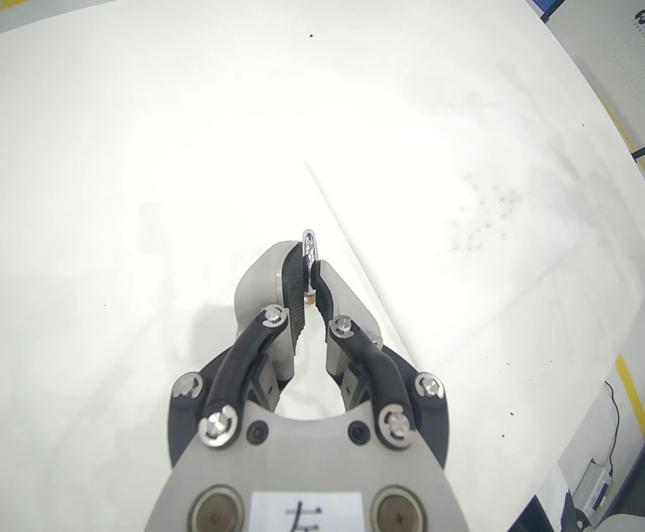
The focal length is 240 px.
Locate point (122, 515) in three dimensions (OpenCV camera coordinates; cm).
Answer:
(-11.7, 15.2, 12.9)

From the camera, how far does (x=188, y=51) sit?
0.198 m

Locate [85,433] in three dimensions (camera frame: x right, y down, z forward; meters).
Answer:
(-0.138, 0.102, 0.133)

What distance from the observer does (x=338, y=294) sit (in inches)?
4.40

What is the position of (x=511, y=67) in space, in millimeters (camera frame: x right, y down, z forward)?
(294, -296, 326)

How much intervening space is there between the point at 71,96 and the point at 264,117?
0.150 m

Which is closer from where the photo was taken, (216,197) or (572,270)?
(216,197)

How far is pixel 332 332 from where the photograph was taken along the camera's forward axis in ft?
0.291

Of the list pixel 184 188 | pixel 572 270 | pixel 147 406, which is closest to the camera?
pixel 147 406

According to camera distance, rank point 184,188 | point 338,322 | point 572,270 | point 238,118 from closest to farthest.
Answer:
1. point 338,322
2. point 184,188
3. point 238,118
4. point 572,270

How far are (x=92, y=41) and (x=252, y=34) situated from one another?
139 millimetres

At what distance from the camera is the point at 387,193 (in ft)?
0.718

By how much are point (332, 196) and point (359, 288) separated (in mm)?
80

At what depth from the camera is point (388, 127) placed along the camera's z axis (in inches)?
9.28

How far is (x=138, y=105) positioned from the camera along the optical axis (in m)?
0.179

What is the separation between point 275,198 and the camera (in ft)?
0.628

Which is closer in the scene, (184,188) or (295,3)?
(184,188)

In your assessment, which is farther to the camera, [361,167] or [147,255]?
[361,167]

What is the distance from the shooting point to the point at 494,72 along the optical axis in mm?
308

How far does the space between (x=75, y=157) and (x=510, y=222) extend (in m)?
0.397

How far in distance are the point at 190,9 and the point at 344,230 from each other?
25.8 cm

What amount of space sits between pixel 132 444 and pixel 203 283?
4.22 inches

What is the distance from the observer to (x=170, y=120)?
183 mm
